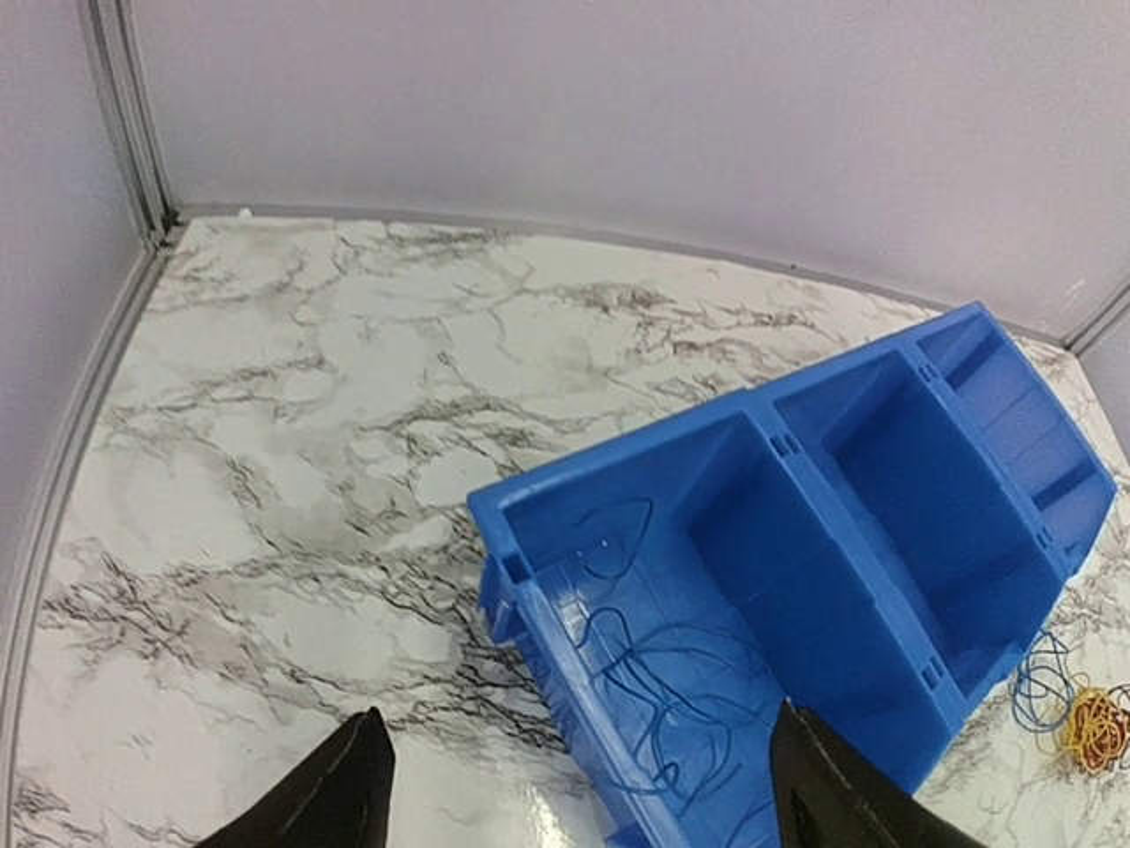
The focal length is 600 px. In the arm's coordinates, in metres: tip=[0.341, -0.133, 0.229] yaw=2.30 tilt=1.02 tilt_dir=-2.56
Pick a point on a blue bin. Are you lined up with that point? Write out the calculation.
Blue bin: pixel (850, 537)
Where the gripper would land if lowered straight down: (488, 765)
Error right in the picture: about 0.156 m
Error up in the picture: about 0.093 m
Picture right, in the arm's axes = (cos(yaw), sin(yaw)) = (cos(2.30), sin(2.30)) = (-0.666, 0.746)
Picture up, in the arm's axes = (-sin(yaw), cos(yaw)) = (-0.746, -0.666)
Move = error right * picture right + error up * picture up = 0.156 * (-0.666, 0.746) + 0.093 * (-0.746, -0.666) = (-0.173, 0.054) m
Target = tip + move = (0.341, -0.133) + (-0.173, 0.054) = (0.168, -0.079) m
Distance to move = sqrt((-0.173)^2 + 0.054^2) = 0.181 m
Lined up (within 0.02 m)? 0.181 >= 0.02, so no
